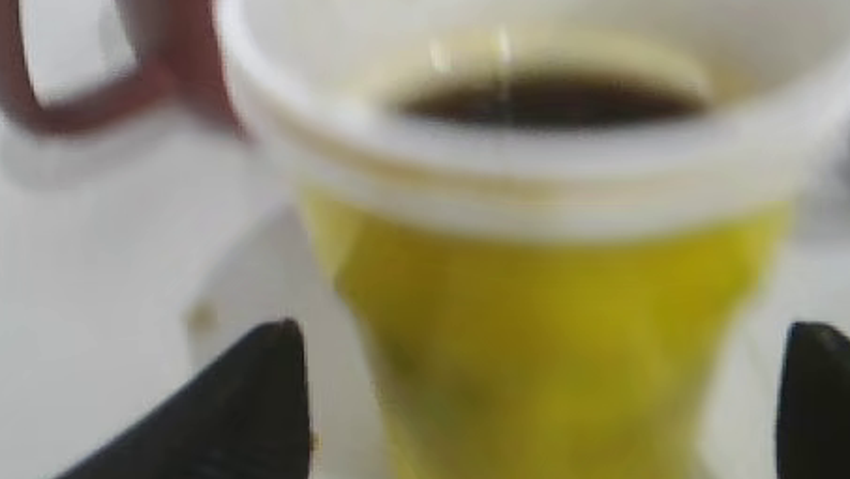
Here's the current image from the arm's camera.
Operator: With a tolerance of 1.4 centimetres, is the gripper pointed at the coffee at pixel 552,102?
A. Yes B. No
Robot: B
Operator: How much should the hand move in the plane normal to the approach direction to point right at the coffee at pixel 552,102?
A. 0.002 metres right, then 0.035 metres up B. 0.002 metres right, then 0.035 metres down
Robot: A
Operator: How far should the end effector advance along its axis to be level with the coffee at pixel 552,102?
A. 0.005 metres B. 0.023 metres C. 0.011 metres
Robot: B
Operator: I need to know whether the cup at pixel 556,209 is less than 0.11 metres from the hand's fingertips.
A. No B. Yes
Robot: B
